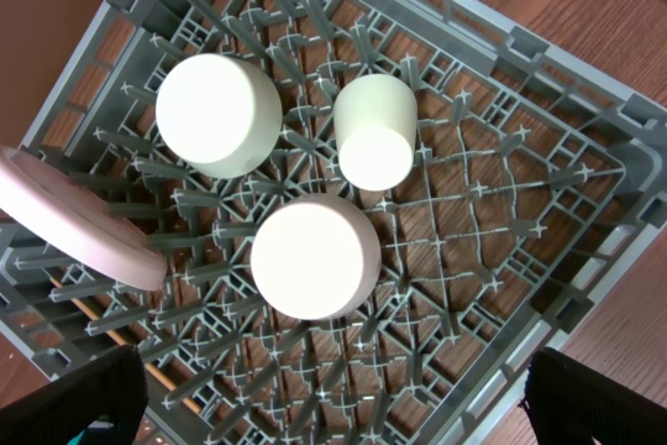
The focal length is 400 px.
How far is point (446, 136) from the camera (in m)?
0.395
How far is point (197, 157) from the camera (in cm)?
36.3
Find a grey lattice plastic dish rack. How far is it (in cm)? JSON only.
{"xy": [439, 333], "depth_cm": 39.0}
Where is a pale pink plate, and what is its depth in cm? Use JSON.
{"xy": [59, 210], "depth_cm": 27.7}
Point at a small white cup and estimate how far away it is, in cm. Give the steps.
Location: (219, 113)
Endpoints: (167, 75), (270, 149)
Size in pixels = √((270 - 167)² + (149 - 75)²) = 127 px
Actual size ≈ 11.3 cm
Depth = focal length · actual size / size in pixels = 400 · 11.3 / 127 = 35.6 cm
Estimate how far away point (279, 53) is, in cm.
34.9
